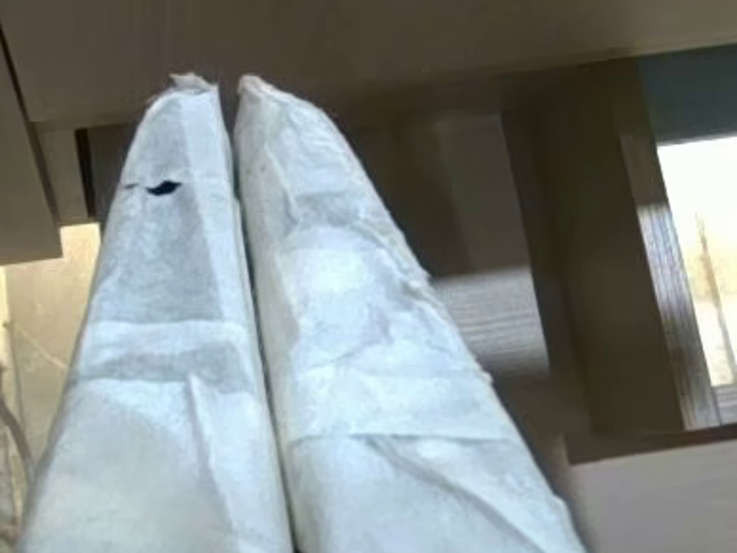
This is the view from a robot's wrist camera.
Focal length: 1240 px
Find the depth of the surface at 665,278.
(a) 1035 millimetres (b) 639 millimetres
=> b
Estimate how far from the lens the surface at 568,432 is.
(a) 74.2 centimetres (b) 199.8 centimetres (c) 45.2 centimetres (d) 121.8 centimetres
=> a
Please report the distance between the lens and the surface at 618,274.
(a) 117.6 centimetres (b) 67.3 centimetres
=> b
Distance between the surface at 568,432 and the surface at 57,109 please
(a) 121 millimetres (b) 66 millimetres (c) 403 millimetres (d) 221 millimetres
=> c
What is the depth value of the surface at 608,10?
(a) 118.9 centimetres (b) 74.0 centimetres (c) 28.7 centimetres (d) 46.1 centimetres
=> d
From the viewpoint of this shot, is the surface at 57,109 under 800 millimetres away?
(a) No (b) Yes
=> b
